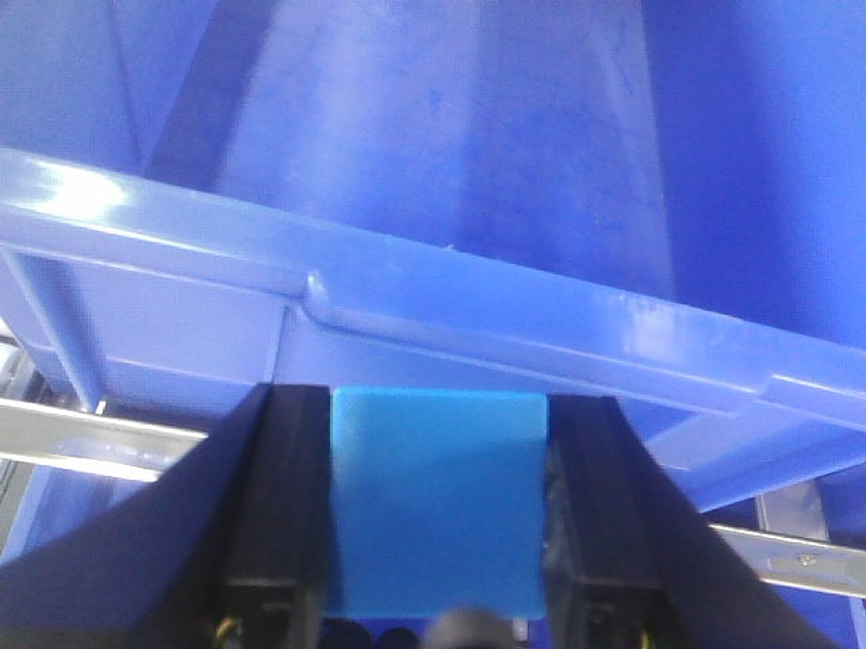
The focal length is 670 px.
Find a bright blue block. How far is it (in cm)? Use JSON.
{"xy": [437, 499], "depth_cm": 10.0}
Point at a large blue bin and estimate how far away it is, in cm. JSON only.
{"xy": [448, 310], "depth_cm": 16.3}
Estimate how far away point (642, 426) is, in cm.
23.7
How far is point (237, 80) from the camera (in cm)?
40.2
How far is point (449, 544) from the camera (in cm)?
10.0
